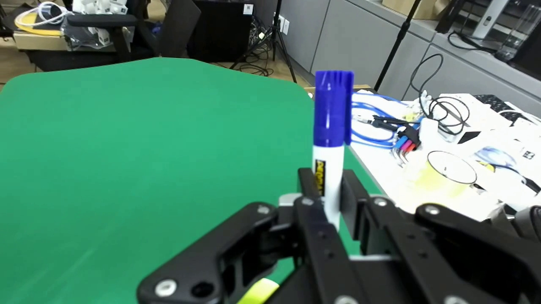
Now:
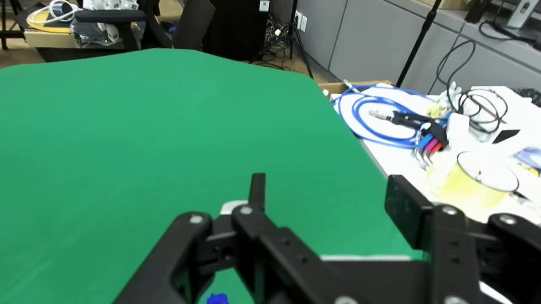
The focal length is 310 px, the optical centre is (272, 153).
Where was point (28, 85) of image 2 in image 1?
[44, 92]
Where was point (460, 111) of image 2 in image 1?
[431, 116]
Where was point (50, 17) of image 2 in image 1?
[38, 19]
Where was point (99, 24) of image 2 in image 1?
[90, 28]
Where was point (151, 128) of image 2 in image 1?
[163, 132]
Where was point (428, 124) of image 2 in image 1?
[404, 127]
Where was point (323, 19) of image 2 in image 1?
[305, 23]
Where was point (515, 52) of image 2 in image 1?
[479, 61]
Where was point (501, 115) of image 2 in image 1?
[465, 119]
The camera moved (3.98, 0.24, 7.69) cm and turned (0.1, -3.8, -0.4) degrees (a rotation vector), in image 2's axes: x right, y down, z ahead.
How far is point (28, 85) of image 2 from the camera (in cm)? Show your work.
Match in image 1: (44, 92)
Lens distortion: small
Corrected for the turn = (44, 92) rotated by (-0.1, 3.8, 0.4) degrees = (75, 94)
Shift in x = 75 - 28 = 47 px
Pixels from centre = 75 - 272 = -197 px
Depth = (focal length × move right - pixels from centre × move ahead) / shift = (310 × 3.98 - (-197) × 7.69) / 47 = (1233.8 - (-1514.93)) / 47 = 2748.73 / 47 = 58.5 cm
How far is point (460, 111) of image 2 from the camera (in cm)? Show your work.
Match in image 1: (431, 116)
Lens distortion: small
Corrected for the turn = (431, 116) rotated by (-0.1, 3.8, 0.4) degrees = (458, 116)
Shift in y = 116 - 111 = 5 px, too small to triangulate
Estimated depth ≈ 70.5 cm
